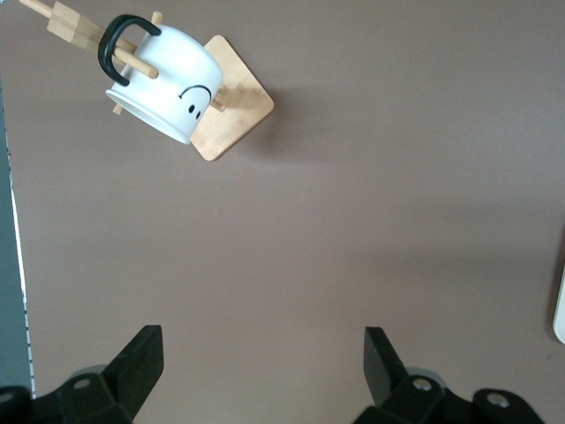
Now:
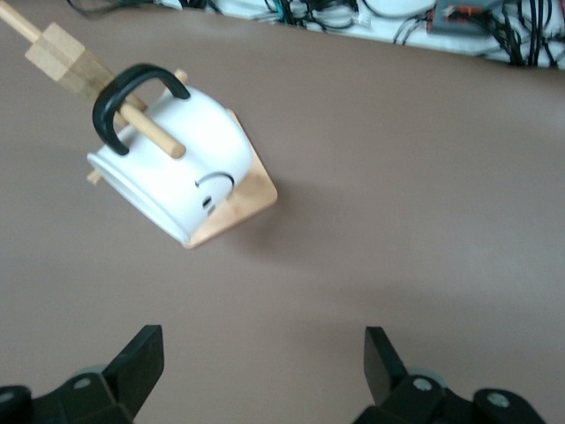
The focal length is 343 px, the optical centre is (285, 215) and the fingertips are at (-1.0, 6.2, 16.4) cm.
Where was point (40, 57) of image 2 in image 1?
[56, 28]
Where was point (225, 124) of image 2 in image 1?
[191, 47]
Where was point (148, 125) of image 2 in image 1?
[132, 59]
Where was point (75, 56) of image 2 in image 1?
[75, 21]
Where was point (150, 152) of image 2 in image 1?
[141, 79]
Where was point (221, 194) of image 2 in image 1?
[202, 102]
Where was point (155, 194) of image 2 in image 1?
[152, 108]
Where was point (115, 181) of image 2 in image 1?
[131, 108]
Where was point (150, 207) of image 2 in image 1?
[157, 121]
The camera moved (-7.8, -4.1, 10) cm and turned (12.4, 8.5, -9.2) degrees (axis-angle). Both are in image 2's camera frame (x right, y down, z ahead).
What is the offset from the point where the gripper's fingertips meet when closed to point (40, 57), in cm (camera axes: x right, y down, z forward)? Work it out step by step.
Same point in image 1: (56, 28)
Lens distortion: small
Corrected for the turn = (56, 28) rotated by (-12.4, -8.5, 9.2) degrees = (33, 64)
Parallax in x = 33 - 40 = -7 px, too small to triangulate
Depth: about 18.6 cm
Right of the camera: about -13.4 cm
Down from the camera: about -8.7 cm
Offset = (right, down, depth) - fingertips = (-13.4, -8.7, 18.6) - (-1.0, 6.2, 16.4) = (-12.4, -14.9, 2.2) cm
Is that point where the fingertips would close? no
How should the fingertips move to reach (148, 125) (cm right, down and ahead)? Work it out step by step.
Same point in image 1: (132, 59)
Lens distortion: small
Corrected for the turn = (132, 59) rotated by (-12.4, -8.5, 9.2) degrees = (104, 108)
Parallax in x = 104 - 148 = -44 px
Pixels from centre = 104 - 285 = -181 px
Depth = (focal length * move right - pixels from centre * move ahead) / parallax = (343 * (-7.8) - (-181) * 10) / (-44) = (-2675.4 - (-1810)) / (-44) = -865.4 / (-44) = 19.7 cm
Right of the camera = (x - centre x) * depth / focal length = (148 - 285) * 19.7 / 343 = -7.9 cm
Down from the camera = (y - centre y) * depth / focal length = (125 - 215) * 19.7 / 343 = -5.2 cm
Offset = (right, down, depth) - fingertips = (-7.9, -5.2, 19.7) - (-1.0, 6.2, 16.4) = (-6.9, -11.4, 3.3) cm
Is that point where the fingertips would close? no
